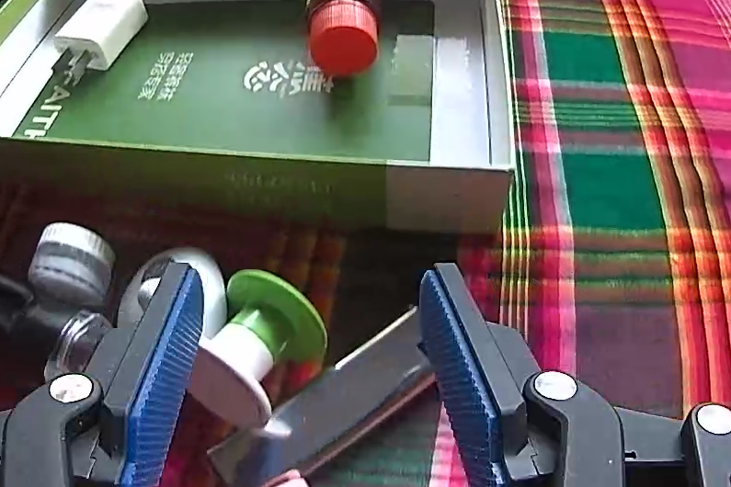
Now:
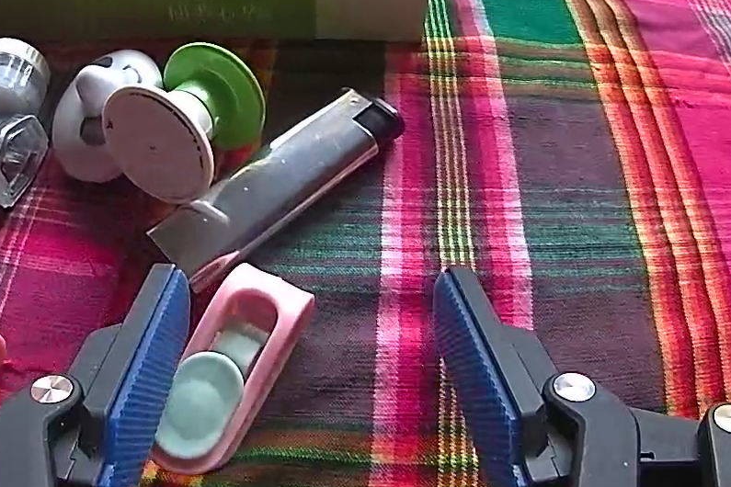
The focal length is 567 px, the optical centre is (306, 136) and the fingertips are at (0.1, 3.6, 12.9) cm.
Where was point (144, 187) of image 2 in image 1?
[205, 405]
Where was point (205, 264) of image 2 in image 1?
[259, 485]
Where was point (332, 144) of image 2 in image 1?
[392, 371]
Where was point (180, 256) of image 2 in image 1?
[236, 477]
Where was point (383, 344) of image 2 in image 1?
out of view
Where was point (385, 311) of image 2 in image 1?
out of view
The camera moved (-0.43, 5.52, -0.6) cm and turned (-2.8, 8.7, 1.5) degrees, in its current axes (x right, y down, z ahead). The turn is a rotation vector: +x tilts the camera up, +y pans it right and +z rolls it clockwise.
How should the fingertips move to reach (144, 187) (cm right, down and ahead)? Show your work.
Match in image 1: (205, 405)
Lens distortion: too large to triangulate
Depth by eye ≈ 14.7 cm
Right of the camera = (x − centre x) × depth ÷ focal length = (144 − 306) × 14.7 ÷ 567 = -4.2 cm
Down from the camera = (y − centre y) × depth ÷ focal length = (187 − 136) × 14.7 ÷ 567 = 1.3 cm
Offset = (right, down, depth) − fingertips = (-4.2, 1.3, 14.7) − (0.1, 3.6, 12.9) = (-4.3, -2.3, 1.8) cm
Would the fingertips close on that exact spot? no
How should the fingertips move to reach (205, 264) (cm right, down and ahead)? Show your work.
Match in image 1: (259, 485)
Lens distortion: too large to triangulate
Depth by eye ≈ 13.3 cm
Right of the camera = (x − centre x) × depth ÷ focal length = (205 − 306) × 13.3 ÷ 567 = -2.4 cm
Down from the camera = (y − centre y) × depth ÷ focal length = (264 − 136) × 13.3 ÷ 567 = 3.0 cm
Offset = (right, down, depth) − fingertips = (-2.4, 3.0, 13.3) − (0.1, 3.6, 12.9) = (-2.5, -0.6, 0.4) cm
Would the fingertips close on that exact spot? maybe
